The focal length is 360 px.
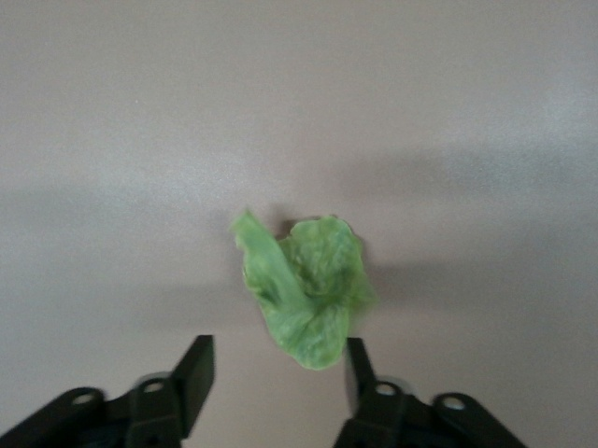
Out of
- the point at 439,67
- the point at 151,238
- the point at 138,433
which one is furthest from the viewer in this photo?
the point at 151,238

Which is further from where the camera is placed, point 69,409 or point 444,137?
point 444,137

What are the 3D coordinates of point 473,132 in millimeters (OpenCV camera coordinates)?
(120, -68, 253)

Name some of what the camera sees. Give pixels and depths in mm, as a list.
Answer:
- lettuce [305, 292]: 275 mm

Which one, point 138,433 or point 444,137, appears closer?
point 138,433

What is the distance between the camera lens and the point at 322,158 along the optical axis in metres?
0.262

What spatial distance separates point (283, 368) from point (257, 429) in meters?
0.060

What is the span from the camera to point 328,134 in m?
0.260

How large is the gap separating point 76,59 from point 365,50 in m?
0.210

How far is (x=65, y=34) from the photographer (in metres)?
0.261

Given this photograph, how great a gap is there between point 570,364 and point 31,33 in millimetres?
470

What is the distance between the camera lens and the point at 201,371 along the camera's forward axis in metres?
0.140

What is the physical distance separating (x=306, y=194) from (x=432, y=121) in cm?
10.2

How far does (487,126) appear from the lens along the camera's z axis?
0.252 metres

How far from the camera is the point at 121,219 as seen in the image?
0.278 m

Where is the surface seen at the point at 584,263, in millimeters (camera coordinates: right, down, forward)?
(206, 26, 261)

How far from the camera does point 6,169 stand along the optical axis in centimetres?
27.8

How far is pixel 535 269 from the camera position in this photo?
264 mm
